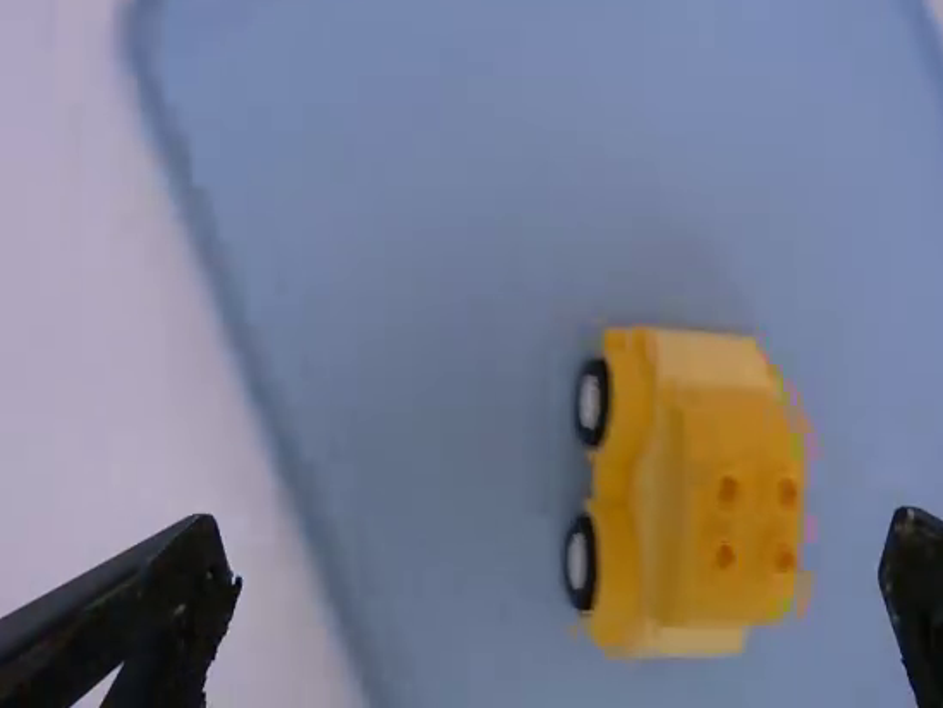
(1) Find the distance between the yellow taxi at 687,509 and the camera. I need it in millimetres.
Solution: 170 mm
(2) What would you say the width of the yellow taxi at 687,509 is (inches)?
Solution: 2.3 in
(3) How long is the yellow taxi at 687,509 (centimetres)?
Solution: 9.0 cm
